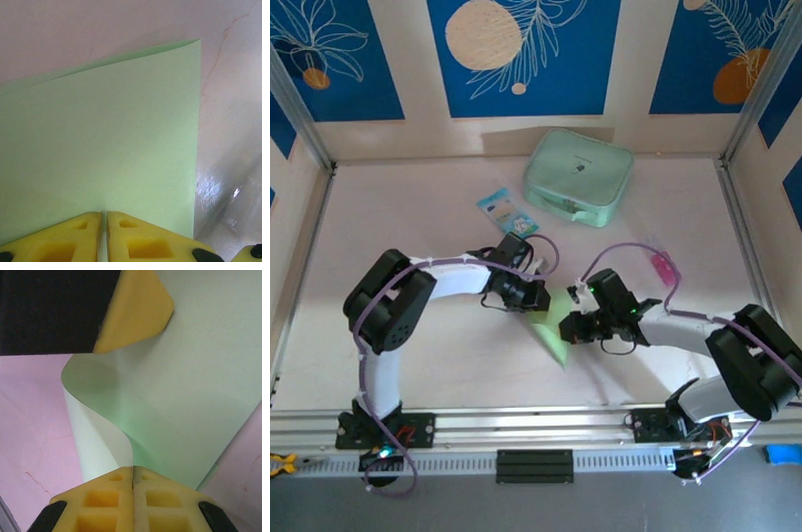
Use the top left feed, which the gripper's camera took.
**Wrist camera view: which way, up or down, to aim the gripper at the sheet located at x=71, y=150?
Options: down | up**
up

